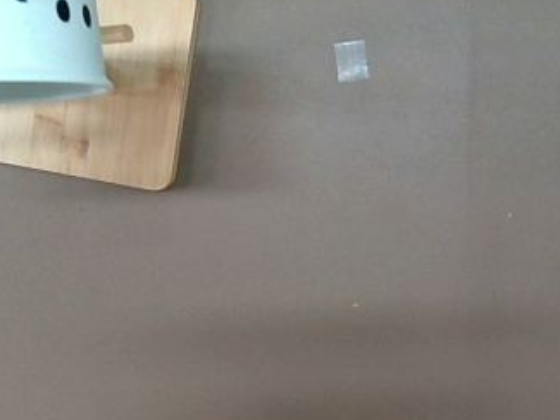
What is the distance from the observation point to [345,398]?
0.545 m

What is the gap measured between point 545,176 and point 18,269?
441 millimetres

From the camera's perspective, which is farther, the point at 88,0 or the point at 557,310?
the point at 557,310

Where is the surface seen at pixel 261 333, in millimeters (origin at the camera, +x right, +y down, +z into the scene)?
(-15, 103, 554)

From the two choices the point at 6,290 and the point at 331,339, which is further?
the point at 6,290

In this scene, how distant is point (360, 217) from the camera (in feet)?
1.770

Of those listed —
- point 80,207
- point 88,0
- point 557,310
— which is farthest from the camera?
point 80,207

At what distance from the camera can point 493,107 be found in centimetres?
52.3

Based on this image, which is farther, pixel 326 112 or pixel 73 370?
pixel 73 370

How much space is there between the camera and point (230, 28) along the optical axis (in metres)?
0.549

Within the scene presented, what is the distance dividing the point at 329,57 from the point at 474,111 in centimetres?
12.1

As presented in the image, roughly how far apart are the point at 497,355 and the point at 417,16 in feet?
0.912

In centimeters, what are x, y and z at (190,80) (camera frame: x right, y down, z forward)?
(-7.0, -10.2, 55.5)

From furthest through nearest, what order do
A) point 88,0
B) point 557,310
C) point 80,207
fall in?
point 80,207
point 557,310
point 88,0

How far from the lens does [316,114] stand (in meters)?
0.542

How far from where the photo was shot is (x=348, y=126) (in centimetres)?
53.9

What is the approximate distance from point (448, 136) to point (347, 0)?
0.132 metres

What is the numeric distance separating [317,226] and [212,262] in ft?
0.302

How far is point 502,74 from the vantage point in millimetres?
521

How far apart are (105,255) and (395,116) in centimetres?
26.3

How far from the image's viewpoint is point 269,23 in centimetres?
54.5

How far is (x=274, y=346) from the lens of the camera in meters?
0.553

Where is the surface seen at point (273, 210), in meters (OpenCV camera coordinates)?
(-0.005, 0.002, 0.549)
